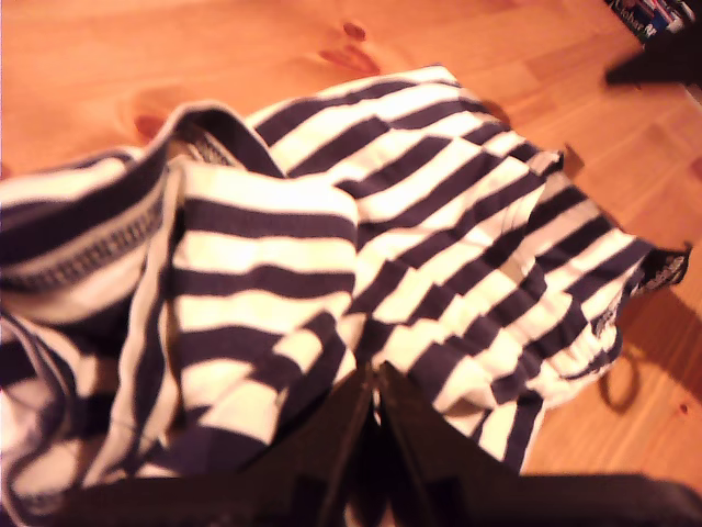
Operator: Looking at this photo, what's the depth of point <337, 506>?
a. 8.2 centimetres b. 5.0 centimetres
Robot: a. 8.2 centimetres
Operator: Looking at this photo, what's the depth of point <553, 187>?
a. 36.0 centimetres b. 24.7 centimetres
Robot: b. 24.7 centimetres
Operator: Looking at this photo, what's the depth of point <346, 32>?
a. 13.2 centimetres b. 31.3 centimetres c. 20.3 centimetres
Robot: b. 31.3 centimetres
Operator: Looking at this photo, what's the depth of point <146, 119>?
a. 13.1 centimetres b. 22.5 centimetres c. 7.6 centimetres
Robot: b. 22.5 centimetres
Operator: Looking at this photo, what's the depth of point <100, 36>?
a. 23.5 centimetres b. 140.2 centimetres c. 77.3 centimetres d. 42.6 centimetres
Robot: a. 23.5 centimetres
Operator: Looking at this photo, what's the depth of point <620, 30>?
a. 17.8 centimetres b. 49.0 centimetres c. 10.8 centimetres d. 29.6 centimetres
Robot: b. 49.0 centimetres
